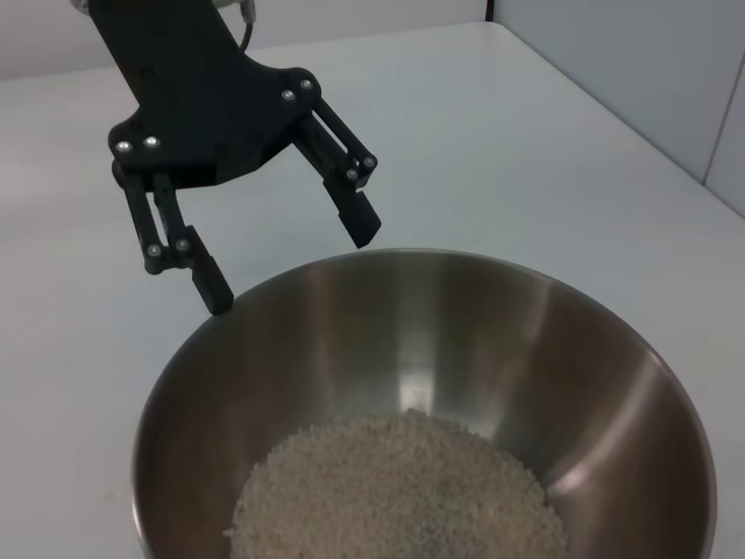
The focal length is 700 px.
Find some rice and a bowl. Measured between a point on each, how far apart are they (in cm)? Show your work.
Rice: at (408, 486), depth ≈ 35.1 cm
Bowl: at (480, 342), depth ≈ 38.4 cm
Difference in the image plane ≈ 7.9 cm
Depth difference = 38.4 − 35.1 = 3.3 cm
Straight-line distance = √(difference in the image plane² + depth difference²) = √(7.9² + 3.3²) = 8.6 cm
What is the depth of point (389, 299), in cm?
39.2
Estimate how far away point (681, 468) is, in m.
0.287
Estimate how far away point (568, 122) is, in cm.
66.6
